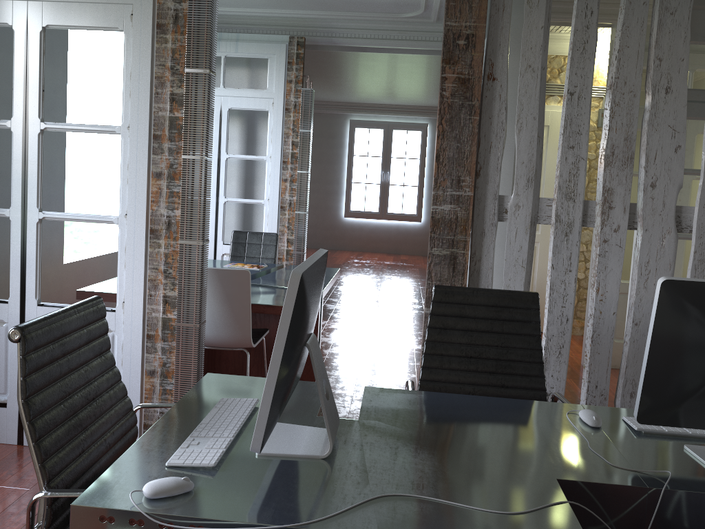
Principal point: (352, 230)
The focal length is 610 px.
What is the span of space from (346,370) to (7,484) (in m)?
2.40

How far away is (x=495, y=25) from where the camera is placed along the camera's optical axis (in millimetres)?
2652

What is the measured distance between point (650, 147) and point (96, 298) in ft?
7.49

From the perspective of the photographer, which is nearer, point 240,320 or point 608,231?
point 608,231

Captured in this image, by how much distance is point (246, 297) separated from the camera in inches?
129

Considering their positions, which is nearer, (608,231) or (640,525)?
(640,525)

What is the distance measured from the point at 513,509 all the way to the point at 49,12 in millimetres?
2883

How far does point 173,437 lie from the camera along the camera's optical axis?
157 cm

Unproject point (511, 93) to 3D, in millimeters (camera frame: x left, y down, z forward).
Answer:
(-765, -658, 2927)

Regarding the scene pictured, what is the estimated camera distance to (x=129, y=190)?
2.91m

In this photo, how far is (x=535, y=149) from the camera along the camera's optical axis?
8.79ft

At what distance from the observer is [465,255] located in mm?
2696

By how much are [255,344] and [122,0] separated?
191cm

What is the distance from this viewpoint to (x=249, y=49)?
19.4 feet

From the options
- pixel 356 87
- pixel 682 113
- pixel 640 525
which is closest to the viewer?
pixel 640 525

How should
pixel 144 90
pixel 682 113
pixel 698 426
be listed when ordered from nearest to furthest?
pixel 698 426
pixel 682 113
pixel 144 90

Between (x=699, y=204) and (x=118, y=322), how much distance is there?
2.72 metres

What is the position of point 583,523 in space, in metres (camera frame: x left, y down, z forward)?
(-0.56, 0.71, 1.47)

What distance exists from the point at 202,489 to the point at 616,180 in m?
2.14

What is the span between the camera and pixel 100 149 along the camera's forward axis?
2.93 meters

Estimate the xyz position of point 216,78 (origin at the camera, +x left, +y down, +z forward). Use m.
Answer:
(1.41, -1.58, 6.33)

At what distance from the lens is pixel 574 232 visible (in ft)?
8.83

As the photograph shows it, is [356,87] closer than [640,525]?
No
